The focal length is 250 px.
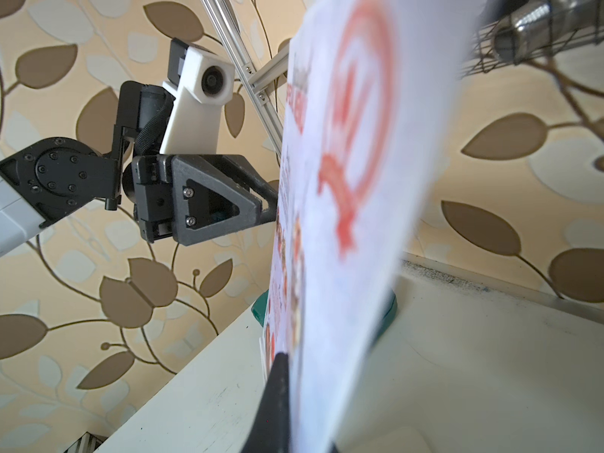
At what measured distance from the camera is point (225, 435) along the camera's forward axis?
16.10 inches

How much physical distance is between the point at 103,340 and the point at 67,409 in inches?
5.95

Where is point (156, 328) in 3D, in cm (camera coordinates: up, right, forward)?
(-22.9, -35.3, 59.5)

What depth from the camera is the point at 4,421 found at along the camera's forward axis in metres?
0.470

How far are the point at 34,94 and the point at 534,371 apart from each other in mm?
842

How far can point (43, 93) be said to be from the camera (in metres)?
0.429

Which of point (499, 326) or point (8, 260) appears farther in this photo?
point (8, 260)

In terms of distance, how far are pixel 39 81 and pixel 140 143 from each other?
0.433 metres

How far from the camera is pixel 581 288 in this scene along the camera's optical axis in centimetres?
34.2

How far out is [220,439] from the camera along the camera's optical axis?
0.407 m

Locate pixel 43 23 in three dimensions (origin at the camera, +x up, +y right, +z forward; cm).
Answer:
(33.3, -45.6, 41.1)

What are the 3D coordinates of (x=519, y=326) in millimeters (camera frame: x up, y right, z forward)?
(-120, 279, 348)

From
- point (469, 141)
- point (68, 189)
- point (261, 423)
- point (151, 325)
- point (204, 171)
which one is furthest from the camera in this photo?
point (151, 325)

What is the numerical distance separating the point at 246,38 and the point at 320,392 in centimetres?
64.8

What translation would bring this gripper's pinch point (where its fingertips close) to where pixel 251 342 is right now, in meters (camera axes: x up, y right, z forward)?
(-0.182, -0.105, 0.445)

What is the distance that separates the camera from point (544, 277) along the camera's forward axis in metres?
0.369

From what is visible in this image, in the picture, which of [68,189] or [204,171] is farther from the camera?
[68,189]

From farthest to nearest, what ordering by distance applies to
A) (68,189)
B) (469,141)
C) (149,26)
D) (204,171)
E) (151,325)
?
(151,325)
(149,26)
(469,141)
(68,189)
(204,171)

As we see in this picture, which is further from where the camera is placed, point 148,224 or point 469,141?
point 469,141

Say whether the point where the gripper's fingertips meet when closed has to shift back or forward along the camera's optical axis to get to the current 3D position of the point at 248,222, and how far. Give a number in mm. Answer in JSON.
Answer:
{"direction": "forward", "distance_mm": 83}

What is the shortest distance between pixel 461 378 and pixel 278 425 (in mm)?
361

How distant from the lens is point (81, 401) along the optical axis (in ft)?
1.758

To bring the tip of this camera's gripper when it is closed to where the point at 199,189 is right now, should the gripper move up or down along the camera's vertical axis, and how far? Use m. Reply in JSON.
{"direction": "up", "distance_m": 0.077}

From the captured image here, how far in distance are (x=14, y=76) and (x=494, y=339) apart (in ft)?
2.763

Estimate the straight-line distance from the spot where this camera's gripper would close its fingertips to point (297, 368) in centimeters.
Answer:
2.3

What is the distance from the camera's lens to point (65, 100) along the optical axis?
0.446 metres

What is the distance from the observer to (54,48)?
0.425 metres
